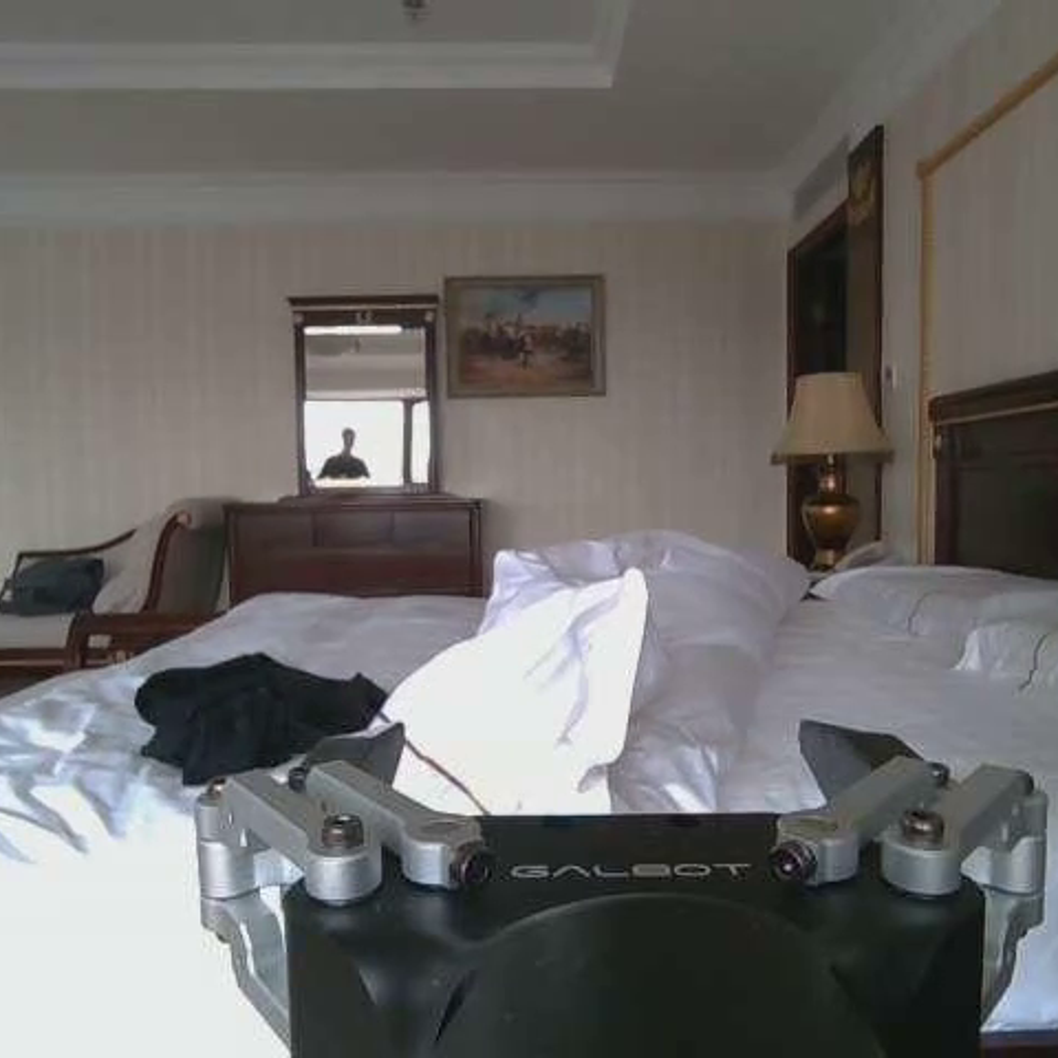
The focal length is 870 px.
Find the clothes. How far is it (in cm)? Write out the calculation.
Position in the image: (247, 710)
Edge pixels: (156, 732), (381, 690)
Apparent span = √((381 - 156)² + (732 - 690)²) = 229 px
Physical span ≈ 29.5 cm
Depth = focal length · physical span / apparent span = 870 · 29.5 / 229 = 112.1 cm
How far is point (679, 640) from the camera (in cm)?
127.9
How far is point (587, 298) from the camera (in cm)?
439.2
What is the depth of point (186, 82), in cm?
330.8
